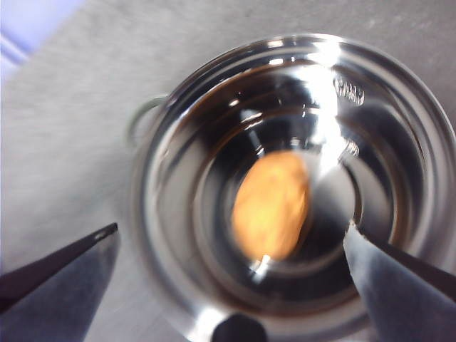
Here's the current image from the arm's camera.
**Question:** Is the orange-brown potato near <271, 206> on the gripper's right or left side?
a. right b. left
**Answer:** a

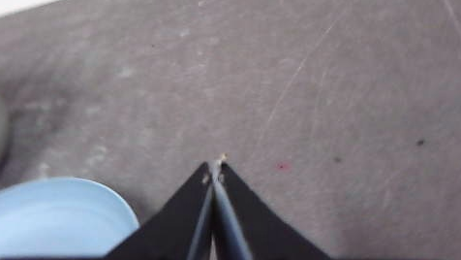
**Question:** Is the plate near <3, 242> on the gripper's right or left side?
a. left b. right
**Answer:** a

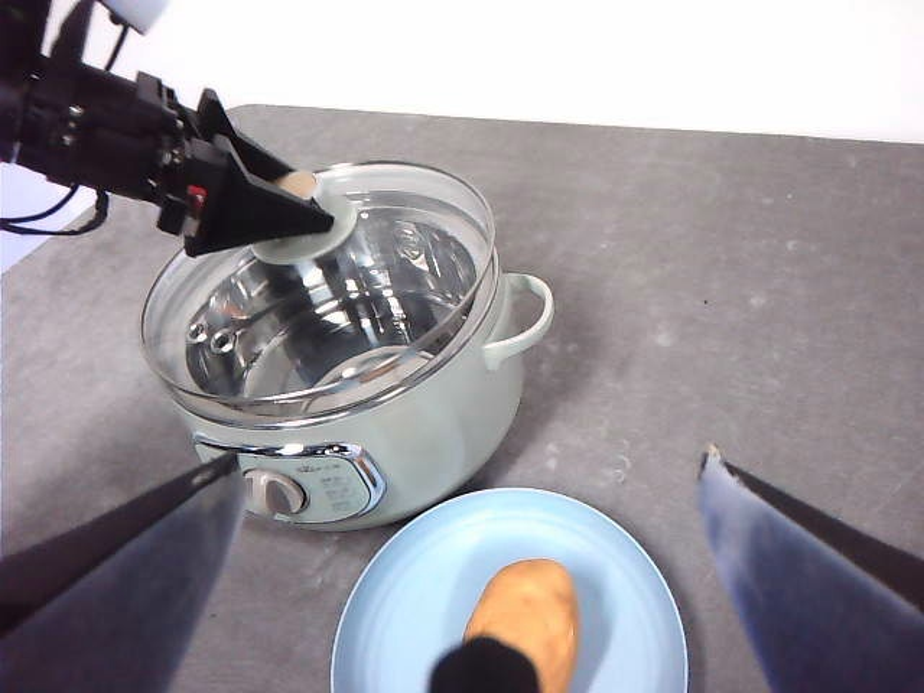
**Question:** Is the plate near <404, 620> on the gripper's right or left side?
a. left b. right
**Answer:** a

